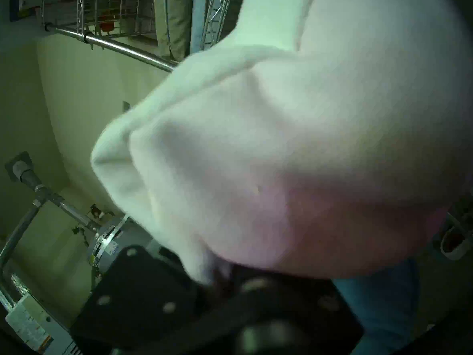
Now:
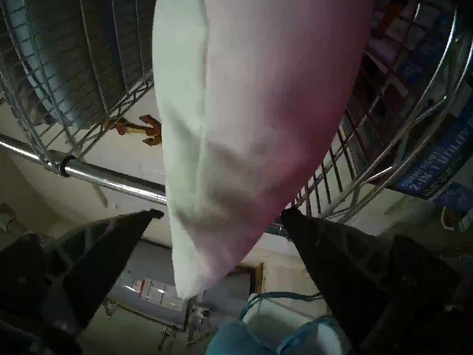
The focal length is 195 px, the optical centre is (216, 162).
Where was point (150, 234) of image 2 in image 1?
hidden
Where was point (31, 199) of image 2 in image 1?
[52, 158]
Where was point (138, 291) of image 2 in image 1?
hidden
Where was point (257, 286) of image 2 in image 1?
hidden
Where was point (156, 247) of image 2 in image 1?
hidden
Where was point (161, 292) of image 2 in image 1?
hidden
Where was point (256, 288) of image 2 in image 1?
hidden
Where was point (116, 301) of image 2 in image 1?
hidden
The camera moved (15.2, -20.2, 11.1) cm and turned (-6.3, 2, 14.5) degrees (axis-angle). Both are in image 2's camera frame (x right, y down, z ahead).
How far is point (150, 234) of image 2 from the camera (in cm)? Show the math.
Same point in image 1: hidden, so can't triangulate
Depth by eye ≈ 188.0 cm
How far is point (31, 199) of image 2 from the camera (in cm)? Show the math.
Same point in image 1: (52, 158)
Lens distortion: too large to triangulate
Depth by eye ≈ 188.9 cm
